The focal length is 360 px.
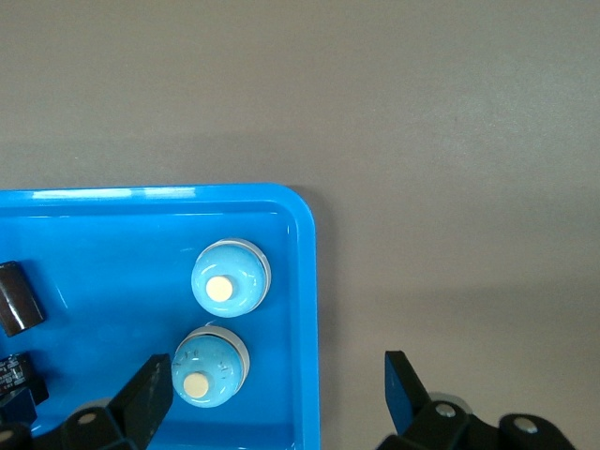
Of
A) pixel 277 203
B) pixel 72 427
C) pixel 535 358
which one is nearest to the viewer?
pixel 72 427

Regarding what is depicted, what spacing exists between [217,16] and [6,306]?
300 millimetres

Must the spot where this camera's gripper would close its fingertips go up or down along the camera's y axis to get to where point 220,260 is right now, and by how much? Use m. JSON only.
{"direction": "up", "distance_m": 0.034}

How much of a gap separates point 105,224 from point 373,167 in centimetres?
23.5

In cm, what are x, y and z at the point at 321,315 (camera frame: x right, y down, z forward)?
(1.6, 7.6, 30.8)

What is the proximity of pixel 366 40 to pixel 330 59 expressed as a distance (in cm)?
3.1

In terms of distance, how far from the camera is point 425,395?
0.115 metres

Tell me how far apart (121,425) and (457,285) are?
259mm

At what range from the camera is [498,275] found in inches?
11.40

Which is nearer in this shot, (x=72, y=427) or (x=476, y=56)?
(x=72, y=427)

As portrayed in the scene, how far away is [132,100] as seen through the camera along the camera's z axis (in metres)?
0.304

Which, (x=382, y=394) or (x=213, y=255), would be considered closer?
(x=213, y=255)

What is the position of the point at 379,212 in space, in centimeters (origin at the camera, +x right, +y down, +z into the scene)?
(6.2, -1.1, 29.4)

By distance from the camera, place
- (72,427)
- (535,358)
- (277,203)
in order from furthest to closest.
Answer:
1. (535,358)
2. (277,203)
3. (72,427)

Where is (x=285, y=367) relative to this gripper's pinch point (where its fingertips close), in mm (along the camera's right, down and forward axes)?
(-4, 63, 151)

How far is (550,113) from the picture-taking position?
27.3 centimetres

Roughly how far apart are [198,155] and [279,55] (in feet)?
0.342

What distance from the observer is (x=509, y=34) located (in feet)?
0.886

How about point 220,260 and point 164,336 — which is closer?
point 220,260

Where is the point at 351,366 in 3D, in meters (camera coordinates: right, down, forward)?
(0.042, 0.120, 0.311)

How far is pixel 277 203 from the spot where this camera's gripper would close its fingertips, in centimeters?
13.2

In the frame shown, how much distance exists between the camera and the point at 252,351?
317 mm

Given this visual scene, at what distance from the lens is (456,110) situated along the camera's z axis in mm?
280

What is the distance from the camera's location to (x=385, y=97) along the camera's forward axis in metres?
0.284

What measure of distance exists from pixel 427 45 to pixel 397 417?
0.860ft

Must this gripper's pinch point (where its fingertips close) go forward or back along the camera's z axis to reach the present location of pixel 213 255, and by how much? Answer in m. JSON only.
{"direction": "forward", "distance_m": 0.116}

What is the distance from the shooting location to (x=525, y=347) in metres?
0.294
